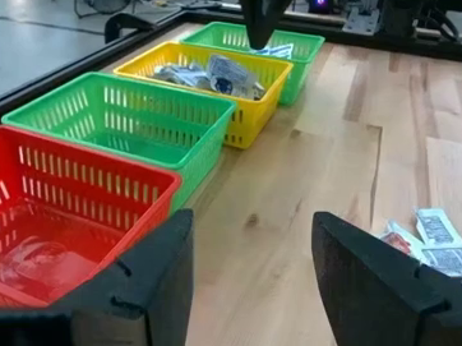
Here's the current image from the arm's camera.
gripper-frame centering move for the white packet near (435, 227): right: 16.0cm, down: 10.8cm
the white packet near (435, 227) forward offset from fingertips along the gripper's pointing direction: 18.9cm
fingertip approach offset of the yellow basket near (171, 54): 43.6cm
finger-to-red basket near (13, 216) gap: 26.8cm
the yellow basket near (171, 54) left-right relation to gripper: left
